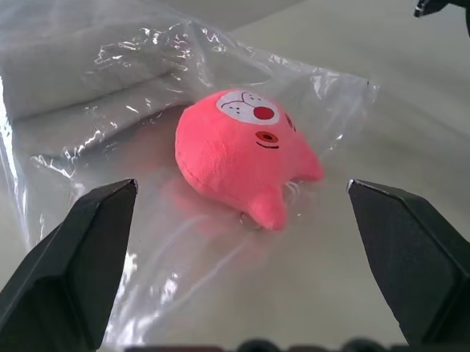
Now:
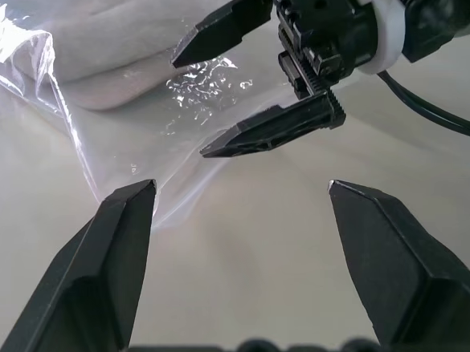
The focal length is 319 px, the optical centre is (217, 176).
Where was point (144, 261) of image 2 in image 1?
on the gripper
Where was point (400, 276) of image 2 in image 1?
on the gripper
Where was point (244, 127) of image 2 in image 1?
moved
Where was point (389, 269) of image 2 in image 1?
on the gripper
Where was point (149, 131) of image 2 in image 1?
hidden
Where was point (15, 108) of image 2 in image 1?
out of view
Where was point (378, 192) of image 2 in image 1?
on the gripper
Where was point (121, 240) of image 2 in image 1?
on the gripper
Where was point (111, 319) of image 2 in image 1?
on the gripper
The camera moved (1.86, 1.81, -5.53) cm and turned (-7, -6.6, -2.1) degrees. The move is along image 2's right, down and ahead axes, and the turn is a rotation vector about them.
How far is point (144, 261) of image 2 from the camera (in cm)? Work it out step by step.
Same point in image 1: it moves with the camera, so can't triangulate
Depth ~ 8.7 cm
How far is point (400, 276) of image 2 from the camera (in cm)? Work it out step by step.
Same point in image 1: it moves with the camera, so can't triangulate
Depth ~ 6.7 cm
